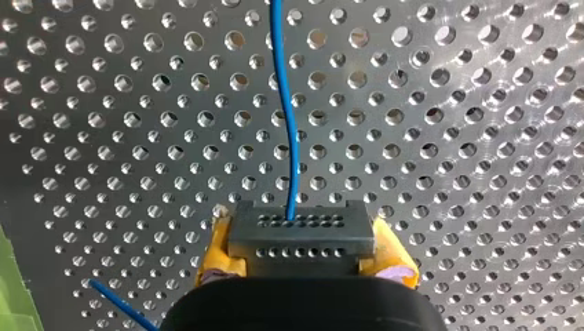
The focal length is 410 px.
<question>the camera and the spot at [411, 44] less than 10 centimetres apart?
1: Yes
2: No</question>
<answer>2: No</answer>
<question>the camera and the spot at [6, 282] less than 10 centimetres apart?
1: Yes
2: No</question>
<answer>2: No</answer>
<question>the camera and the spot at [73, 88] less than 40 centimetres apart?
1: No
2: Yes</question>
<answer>2: Yes</answer>
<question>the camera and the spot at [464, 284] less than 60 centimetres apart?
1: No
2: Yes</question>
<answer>2: Yes</answer>
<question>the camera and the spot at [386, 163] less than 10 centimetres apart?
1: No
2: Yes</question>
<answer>1: No</answer>
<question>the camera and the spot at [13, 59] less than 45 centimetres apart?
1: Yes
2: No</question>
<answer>1: Yes</answer>
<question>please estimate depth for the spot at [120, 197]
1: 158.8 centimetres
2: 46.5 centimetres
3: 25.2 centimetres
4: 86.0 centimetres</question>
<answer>3: 25.2 centimetres</answer>
